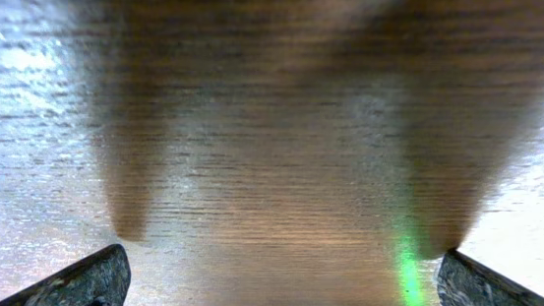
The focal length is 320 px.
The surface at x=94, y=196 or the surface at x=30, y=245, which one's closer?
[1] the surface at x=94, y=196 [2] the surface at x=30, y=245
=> 1
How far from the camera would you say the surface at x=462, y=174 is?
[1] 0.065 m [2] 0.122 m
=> 1
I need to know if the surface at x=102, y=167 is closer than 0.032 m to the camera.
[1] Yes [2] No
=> 2
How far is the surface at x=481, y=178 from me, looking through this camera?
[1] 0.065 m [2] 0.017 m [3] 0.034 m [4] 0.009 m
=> 1
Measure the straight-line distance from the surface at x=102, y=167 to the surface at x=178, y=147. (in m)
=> 0.020 m
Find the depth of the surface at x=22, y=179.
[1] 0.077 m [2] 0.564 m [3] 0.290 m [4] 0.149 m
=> 1
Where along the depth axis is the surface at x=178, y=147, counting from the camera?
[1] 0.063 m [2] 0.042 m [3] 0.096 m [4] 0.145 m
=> 1
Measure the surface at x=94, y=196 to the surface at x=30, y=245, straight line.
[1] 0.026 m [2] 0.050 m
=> 2
